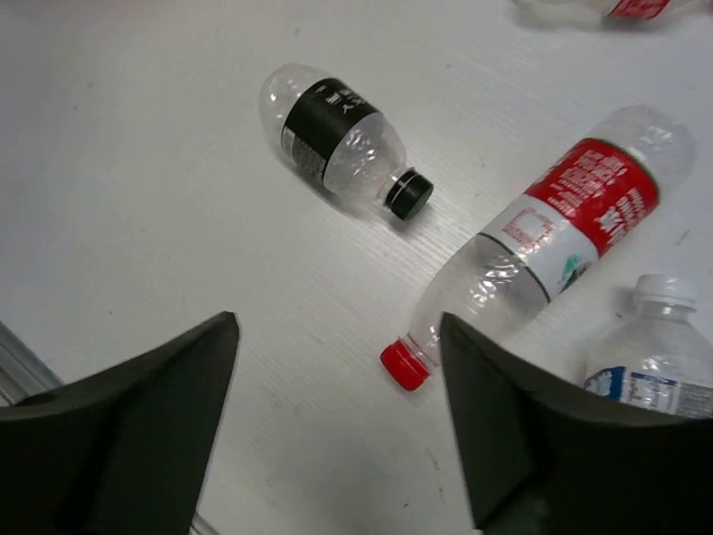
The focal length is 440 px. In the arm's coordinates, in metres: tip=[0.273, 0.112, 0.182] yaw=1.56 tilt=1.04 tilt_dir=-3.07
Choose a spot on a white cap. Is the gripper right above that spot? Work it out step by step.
White cap: at (662, 289)
Spot straight below the gripper: (380, 331)
Offset right in the picture ≈ 0.171 m
Offset up in the picture ≈ 0.025 m
Picture right, in the arm's axes = (cos(yaw), sin(yaw)) = (cos(1.56), sin(1.56)) = (0.011, 1.000)
Picture up, in the arm's axes = (-sin(yaw), cos(yaw)) = (-1.000, 0.011)
Move = offset right * picture right + offset up * picture up = 0.171 * (0.011, 1.000) + 0.025 * (-1.000, 0.011) = (-0.023, 0.171) m
Goal = tip + move = (0.273, 0.112) + (-0.023, 0.171) = (0.250, 0.283) m
Distance to move = sqrt((-0.023)^2 + 0.171^2) = 0.173 m
Lined up (within 0.02 m)? 0.173 >= 0.02, so no
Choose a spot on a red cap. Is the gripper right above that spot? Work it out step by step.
Red cap: at (399, 361)
Spot straight below the gripper: (380, 331)
Offset right in the picture ≈ 0.016 m
Offset up in the picture ≈ -0.019 m
Picture right, in the arm's axes = (cos(yaw), sin(yaw)) = (cos(1.56), sin(1.56)) = (0.011, 1.000)
Picture up, in the arm's axes = (-sin(yaw), cos(yaw)) = (-1.000, 0.011)
Move = offset right * picture right + offset up * picture up = 0.016 * (0.011, 1.000) + (-0.019) * (-1.000, 0.011) = (0.019, 0.016) m
Goal = tip + move = (0.273, 0.112) + (0.019, 0.016) = (0.292, 0.128) m
Distance to move = sqrt(0.019^2 + 0.016^2) = 0.025 m
Lined up (within 0.02 m)? 0.025 >= 0.02, so no
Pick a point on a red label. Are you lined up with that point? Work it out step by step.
Red label: at (597, 186)
Spot straight below the gripper: (380, 331)
Offset right in the picture ≈ 0.130 m
Offset up in the picture ≈ 0.082 m
Picture right, in the arm's axes = (cos(yaw), sin(yaw)) = (cos(1.56), sin(1.56)) = (0.011, 1.000)
Picture up, in the arm's axes = (-sin(yaw), cos(yaw)) = (-1.000, 0.011)
Move = offset right * picture right + offset up * picture up = 0.130 * (0.011, 1.000) + 0.082 * (-1.000, 0.011) = (-0.081, 0.131) m
Goal = tip + move = (0.273, 0.112) + (-0.081, 0.131) = (0.192, 0.243) m
Distance to move = sqrt((-0.081)^2 + 0.131^2) = 0.154 m
Lined up (within 0.02 m)? 0.154 >= 0.02, so no
